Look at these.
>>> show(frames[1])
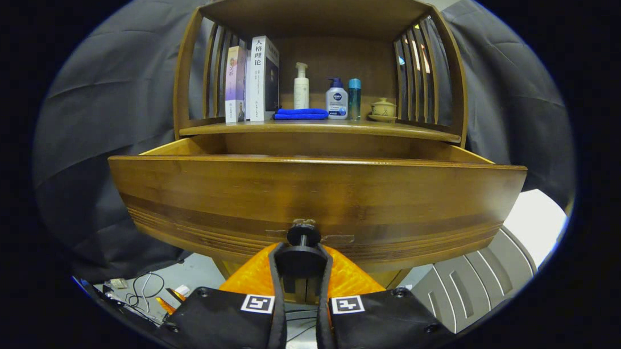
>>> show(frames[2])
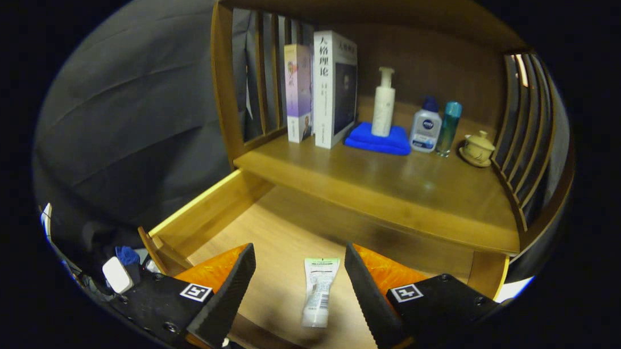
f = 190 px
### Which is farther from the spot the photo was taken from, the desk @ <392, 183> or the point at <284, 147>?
the point at <284, 147>

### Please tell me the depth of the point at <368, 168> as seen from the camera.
11.7 inches

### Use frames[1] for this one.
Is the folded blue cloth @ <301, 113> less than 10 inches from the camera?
no

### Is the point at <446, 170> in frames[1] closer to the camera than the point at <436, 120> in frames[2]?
yes

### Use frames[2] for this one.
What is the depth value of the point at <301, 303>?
7.9 inches

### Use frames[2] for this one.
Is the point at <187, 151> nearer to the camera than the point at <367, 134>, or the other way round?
the point at <367, 134>

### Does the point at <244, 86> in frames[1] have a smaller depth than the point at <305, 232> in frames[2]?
no

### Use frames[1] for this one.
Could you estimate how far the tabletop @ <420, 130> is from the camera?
10.8 inches

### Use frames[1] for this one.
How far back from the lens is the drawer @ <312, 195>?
5.6 inches

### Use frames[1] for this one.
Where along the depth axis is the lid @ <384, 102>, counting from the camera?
18.2 inches

